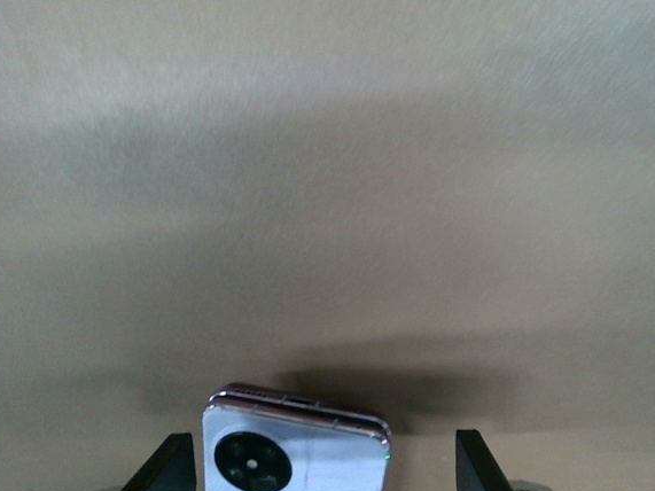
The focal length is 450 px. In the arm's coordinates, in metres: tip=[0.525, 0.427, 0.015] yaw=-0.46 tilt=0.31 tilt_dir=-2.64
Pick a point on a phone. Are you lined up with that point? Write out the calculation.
Phone: pixel (294, 482)
Going straight down, the gripper lands at: (327, 433)
Error right in the image ≈ -0.014 m
Error up in the image ≈ -0.026 m
Image right, in the arm's axes = (cos(yaw), sin(yaw)) = (cos(-0.46), sin(-0.46)) = (0.896, -0.444)
Image up, in the arm's axes = (-sin(yaw), cos(yaw)) = (0.444, 0.896)
Move = error right × image right + error up × image up = -0.014 × (0.896, -0.444) + (-0.026) × (0.444, 0.896) = (-0.024, -0.017) m
Goal = tip + move = (0.525, 0.427) + (-0.024, -0.017) = (0.501, 0.410) m
Length of the move = √((-0.024)² + (-0.017)²) = 0.029 m
Lined up (within 0.02 m)? 0.029 ≥ 0.02, so no
